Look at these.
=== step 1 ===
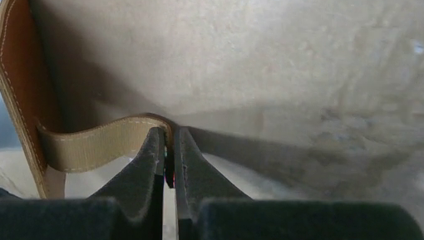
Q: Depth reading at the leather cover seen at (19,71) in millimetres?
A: ~152 mm
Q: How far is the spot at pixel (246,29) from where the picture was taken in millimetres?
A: ~108 mm
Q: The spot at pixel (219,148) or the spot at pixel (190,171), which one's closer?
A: the spot at pixel (190,171)
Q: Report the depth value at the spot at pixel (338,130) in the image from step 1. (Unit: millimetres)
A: ~111 mm
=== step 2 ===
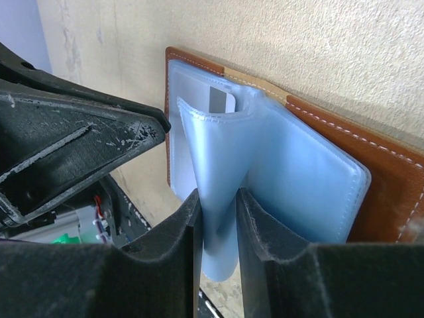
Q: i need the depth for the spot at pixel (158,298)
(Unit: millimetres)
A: ~56 mm
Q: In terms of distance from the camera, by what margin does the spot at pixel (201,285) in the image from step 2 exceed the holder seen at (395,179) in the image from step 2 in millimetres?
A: ~155 mm
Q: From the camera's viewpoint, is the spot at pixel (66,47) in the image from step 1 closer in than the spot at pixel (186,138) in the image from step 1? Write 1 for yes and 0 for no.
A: 0
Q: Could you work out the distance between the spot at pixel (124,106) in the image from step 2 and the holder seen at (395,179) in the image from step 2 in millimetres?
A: ~125 mm
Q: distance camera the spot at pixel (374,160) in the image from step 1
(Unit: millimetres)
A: ~109 mm
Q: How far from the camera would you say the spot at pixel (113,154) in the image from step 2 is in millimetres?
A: ~146 mm
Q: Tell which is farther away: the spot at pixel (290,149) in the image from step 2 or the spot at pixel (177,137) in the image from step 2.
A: the spot at pixel (177,137) in the image from step 2
